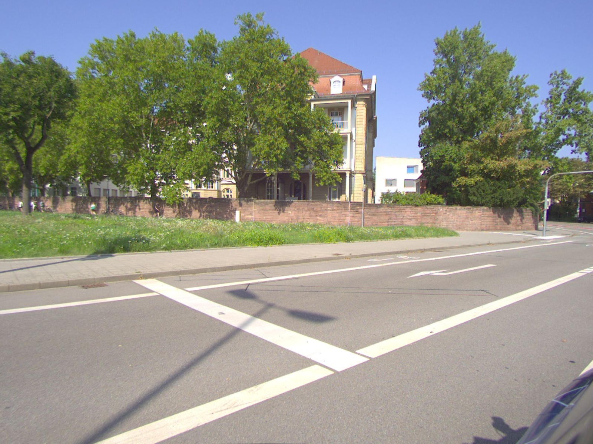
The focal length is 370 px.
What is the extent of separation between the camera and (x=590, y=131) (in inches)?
1371

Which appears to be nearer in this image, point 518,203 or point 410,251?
point 410,251

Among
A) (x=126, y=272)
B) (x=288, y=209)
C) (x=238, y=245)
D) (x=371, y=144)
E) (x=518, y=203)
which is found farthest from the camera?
(x=371, y=144)

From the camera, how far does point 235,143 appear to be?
111 feet

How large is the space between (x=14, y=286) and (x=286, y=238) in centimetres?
1038

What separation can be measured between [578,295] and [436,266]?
395cm

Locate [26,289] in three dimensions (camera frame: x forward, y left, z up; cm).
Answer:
(665, 515, -125)

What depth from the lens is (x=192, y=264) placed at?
9.78 metres

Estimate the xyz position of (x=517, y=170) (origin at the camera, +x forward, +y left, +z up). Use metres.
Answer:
(36.91, -21.05, 4.82)

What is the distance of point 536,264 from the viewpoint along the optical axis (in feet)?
40.8

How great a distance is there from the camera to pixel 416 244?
17.8 meters

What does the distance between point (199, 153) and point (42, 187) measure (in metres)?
45.0

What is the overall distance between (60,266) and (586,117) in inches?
1746

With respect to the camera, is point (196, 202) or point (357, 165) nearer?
point (196, 202)

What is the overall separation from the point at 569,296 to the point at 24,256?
12389 millimetres

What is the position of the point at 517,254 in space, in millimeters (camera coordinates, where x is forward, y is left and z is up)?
(15843, -9032, -1260)

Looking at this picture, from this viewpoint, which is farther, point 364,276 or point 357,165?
point 357,165

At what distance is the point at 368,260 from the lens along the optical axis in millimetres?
12714

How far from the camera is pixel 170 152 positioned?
33450 millimetres

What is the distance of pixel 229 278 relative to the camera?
8557 mm

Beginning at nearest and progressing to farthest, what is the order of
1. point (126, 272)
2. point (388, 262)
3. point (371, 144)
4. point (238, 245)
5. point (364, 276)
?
1. point (126, 272)
2. point (364, 276)
3. point (388, 262)
4. point (238, 245)
5. point (371, 144)

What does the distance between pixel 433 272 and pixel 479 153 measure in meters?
33.0

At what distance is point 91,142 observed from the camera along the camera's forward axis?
117ft
